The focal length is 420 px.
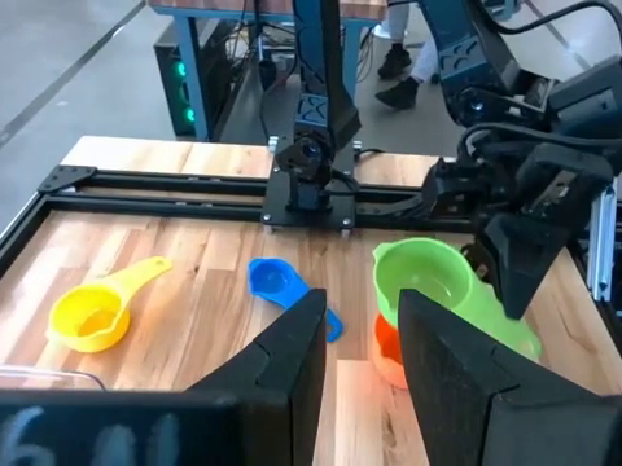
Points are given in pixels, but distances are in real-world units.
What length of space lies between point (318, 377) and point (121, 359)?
1.403 feet

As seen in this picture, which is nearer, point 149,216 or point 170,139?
point 149,216

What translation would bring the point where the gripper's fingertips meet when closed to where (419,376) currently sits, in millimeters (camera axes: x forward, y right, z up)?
(-21, 8, -10)

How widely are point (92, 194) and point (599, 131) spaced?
0.619 m

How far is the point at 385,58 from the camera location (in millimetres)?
2715

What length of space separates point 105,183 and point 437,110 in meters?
2.258

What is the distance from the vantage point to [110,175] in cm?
64.0

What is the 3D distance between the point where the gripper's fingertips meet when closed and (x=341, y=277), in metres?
0.424

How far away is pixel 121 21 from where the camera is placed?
3.645 metres

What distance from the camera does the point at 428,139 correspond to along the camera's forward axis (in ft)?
7.517

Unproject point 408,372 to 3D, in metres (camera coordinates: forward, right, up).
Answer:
(0.096, 0.023, -0.032)

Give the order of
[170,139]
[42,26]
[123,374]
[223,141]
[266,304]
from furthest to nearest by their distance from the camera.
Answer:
[42,26] → [170,139] → [223,141] → [266,304] → [123,374]

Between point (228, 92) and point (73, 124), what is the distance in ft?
3.184

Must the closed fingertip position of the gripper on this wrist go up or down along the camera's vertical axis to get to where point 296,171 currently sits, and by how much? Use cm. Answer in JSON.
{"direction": "up", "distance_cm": 9.8}

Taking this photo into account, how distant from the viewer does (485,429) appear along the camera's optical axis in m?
0.060

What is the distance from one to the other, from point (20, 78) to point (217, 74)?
1.738 metres

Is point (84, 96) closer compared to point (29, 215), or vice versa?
point (29, 215)

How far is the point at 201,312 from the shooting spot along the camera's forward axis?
49.1cm

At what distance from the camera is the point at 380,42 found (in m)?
2.975

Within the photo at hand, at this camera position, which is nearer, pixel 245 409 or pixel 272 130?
pixel 245 409

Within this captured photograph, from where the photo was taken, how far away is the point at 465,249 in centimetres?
40.1

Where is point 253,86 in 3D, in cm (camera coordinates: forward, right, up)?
(249.9, -33.8, 86.9)

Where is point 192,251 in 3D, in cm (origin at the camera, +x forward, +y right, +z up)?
(55.9, -15.5, -2.5)

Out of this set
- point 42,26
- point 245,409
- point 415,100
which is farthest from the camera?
point 42,26

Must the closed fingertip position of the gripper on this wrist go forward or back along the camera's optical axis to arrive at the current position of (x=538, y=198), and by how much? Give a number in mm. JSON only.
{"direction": "forward", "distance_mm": 211}

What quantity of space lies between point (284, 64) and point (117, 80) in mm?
1198

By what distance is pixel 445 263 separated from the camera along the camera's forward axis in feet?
1.171
